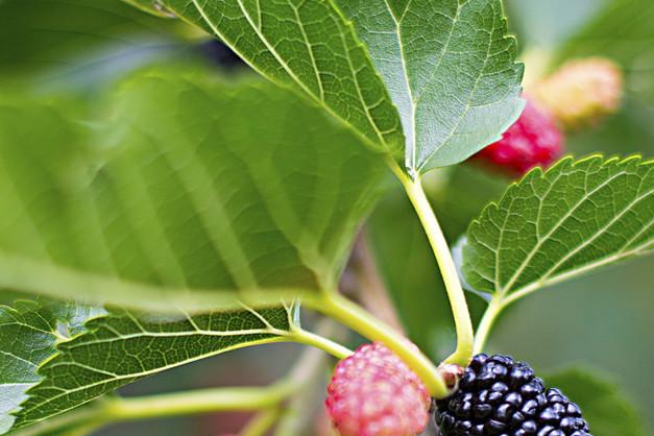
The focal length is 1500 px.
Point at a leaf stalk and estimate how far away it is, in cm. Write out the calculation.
Location: (442, 268)
Edges: (403, 170), (467, 361)
Span in the image = sqrt((467 - 403)^2 + (361 - 170)^2) = 201 px
Real span: about 2.1 cm
Distance from the camera = focal length * real span / span in the image = 1500 * 2.1 / 201 = 15.7 cm
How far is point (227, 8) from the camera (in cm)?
14.7
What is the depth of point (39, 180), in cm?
11.8
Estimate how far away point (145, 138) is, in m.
0.12
